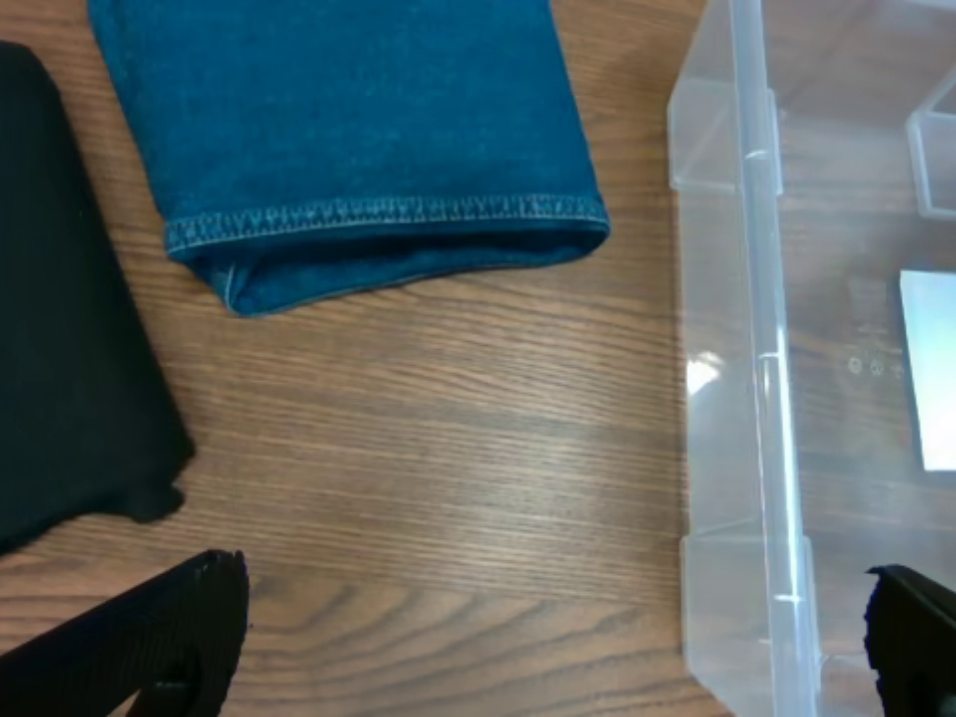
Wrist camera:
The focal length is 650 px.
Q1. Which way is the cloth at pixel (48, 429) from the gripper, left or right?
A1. left

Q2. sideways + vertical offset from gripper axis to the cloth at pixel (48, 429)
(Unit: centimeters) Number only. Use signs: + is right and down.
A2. -21.3, 7.3

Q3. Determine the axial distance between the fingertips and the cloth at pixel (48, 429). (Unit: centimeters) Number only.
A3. 15.8

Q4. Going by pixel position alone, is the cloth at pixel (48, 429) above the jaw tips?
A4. yes

